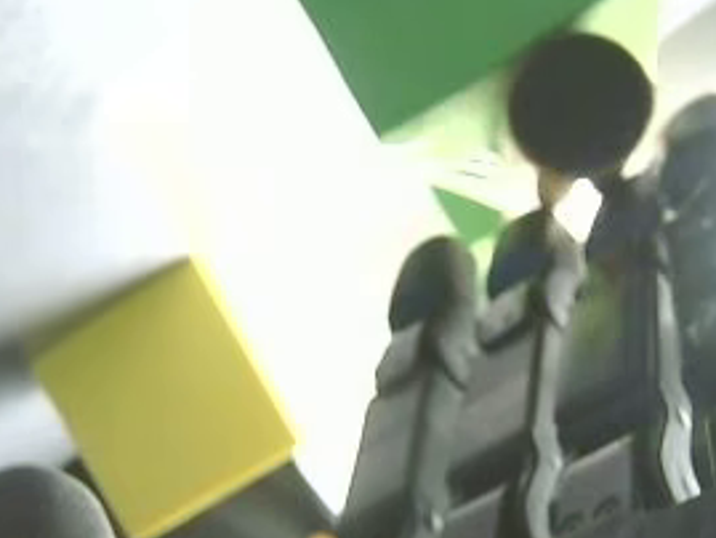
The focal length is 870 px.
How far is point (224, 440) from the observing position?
424mm

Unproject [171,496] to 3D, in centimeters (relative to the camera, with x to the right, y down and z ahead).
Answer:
(-9.3, 11.2, 42.9)

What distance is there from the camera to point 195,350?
0.431 meters

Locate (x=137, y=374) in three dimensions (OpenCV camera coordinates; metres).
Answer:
(-0.109, 0.052, 0.437)

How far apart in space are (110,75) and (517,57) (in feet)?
0.403

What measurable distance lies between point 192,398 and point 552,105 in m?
0.309

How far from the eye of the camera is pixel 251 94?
30.3 cm

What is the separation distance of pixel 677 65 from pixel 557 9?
49.7cm

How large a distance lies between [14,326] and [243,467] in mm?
120

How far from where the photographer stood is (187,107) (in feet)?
0.930

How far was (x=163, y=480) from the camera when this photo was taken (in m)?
0.431

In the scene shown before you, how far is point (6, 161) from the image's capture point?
0.248m

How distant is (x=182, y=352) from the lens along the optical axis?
0.433 meters

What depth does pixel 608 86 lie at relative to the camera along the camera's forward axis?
156 mm

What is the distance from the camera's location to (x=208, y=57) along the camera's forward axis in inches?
10.23

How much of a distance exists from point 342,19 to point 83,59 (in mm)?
91

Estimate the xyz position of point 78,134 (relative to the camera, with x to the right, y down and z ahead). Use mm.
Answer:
(-77, -36, 260)
